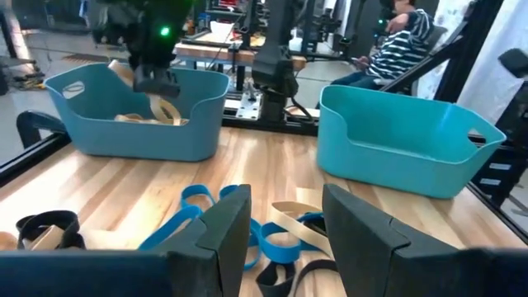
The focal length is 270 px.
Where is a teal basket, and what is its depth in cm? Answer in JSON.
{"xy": [404, 126], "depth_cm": 56.8}
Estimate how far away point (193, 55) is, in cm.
155.0
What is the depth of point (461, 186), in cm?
42.2
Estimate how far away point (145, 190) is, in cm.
38.7
